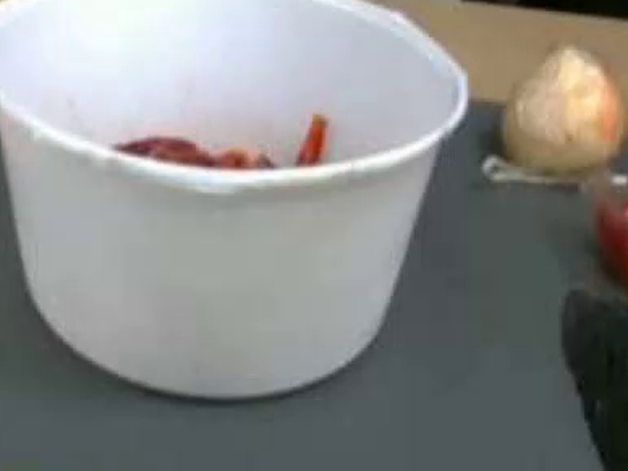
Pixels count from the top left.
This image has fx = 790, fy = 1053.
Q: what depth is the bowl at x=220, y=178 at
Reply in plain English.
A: The estimated depth of the bowl at x=220, y=178 from the camera is 27.6 centimeters.
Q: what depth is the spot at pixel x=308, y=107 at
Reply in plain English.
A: The estimated depth of the spot at pixel x=308, y=107 from the camera is 47.4 centimeters.
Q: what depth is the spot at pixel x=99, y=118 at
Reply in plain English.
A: The estimated depth of the spot at pixel x=99, y=118 from the camera is 44.3 centimeters.
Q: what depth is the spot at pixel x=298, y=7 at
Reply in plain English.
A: The estimated depth of the spot at pixel x=298, y=7 from the camera is 47.4 centimeters.
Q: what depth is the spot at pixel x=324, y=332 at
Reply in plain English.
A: The estimated depth of the spot at pixel x=324, y=332 from the camera is 33.9 centimeters.
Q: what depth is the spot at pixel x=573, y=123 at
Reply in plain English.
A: The estimated depth of the spot at pixel x=573, y=123 from the camera is 54.4 centimeters.
